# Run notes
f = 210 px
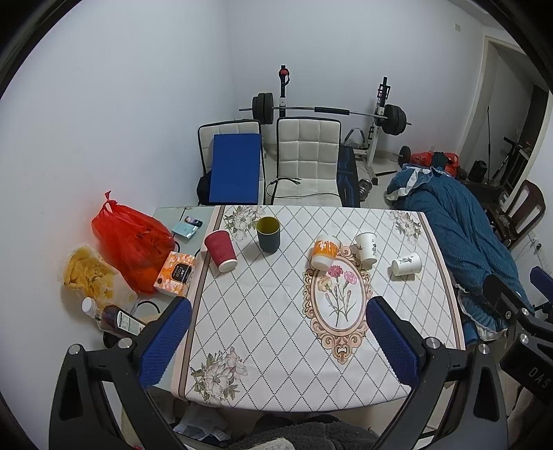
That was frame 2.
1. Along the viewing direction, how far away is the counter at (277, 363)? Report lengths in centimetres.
45.7 centimeters
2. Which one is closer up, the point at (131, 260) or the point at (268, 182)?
the point at (131, 260)
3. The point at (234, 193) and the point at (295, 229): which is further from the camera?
the point at (234, 193)
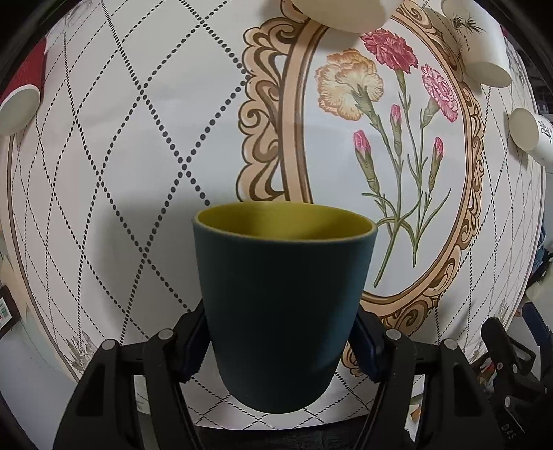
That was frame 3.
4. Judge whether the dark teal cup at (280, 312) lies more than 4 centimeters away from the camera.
yep
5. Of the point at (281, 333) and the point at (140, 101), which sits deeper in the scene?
the point at (140, 101)
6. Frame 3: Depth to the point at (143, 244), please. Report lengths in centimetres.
11.3 centimeters
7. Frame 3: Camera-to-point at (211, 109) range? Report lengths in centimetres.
9.7 centimeters
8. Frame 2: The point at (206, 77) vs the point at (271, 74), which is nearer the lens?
the point at (206, 77)
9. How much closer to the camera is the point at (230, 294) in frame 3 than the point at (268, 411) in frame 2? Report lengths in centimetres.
31.6 centimeters
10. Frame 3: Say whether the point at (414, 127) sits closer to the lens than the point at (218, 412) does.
yep
